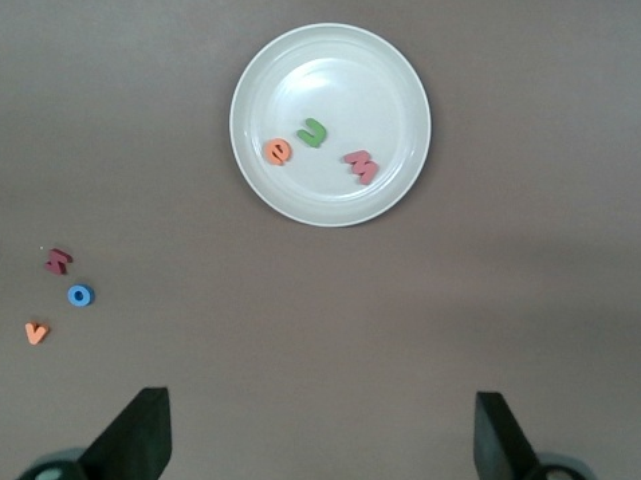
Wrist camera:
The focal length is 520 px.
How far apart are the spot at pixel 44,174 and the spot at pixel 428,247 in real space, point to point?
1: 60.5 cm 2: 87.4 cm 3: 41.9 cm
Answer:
3
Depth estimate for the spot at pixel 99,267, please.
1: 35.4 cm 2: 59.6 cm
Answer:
2
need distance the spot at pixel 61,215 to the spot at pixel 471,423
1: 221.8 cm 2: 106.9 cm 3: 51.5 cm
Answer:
3
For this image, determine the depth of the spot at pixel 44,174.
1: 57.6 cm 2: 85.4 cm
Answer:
1
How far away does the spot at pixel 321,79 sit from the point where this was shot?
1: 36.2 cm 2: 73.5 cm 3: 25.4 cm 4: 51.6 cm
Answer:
4
